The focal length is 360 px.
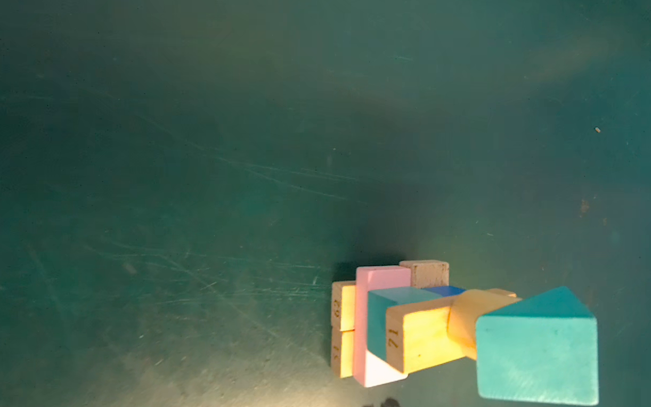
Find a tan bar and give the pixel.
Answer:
(418,335)

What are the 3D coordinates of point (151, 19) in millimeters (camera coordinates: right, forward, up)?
(-78, 181, 79)

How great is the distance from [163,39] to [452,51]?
18.4 cm

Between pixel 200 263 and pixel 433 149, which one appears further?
pixel 433 149

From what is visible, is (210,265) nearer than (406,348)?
No

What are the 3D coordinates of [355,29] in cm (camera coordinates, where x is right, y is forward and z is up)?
(2.0, 22.3, 10.0)

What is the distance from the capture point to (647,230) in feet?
1.205

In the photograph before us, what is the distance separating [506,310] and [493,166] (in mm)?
171

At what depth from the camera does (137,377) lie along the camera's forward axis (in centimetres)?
17.8

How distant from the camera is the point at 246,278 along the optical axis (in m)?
0.196

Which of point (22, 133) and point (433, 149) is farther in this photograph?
point (433, 149)

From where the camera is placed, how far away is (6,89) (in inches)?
6.42

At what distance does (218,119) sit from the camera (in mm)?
192

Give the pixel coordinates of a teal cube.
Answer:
(380, 313)

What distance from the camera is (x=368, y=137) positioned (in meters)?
0.225

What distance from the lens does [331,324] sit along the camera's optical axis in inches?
8.39

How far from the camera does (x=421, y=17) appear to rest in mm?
242

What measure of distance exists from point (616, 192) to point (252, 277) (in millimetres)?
381

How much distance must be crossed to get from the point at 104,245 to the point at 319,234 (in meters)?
0.100
